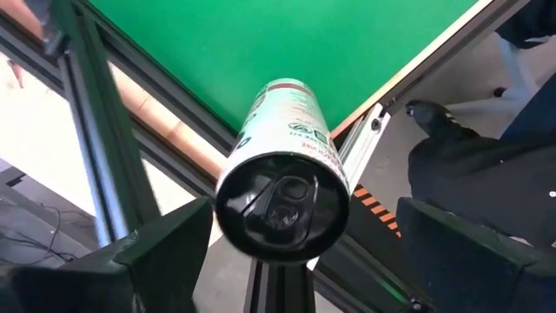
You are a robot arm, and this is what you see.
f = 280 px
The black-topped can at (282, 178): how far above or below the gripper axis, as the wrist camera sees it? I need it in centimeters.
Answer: 0.7 cm up.
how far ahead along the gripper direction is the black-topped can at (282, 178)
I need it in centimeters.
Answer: 1.2 cm.
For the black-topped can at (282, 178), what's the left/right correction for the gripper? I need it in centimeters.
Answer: 0.9 cm to the left.
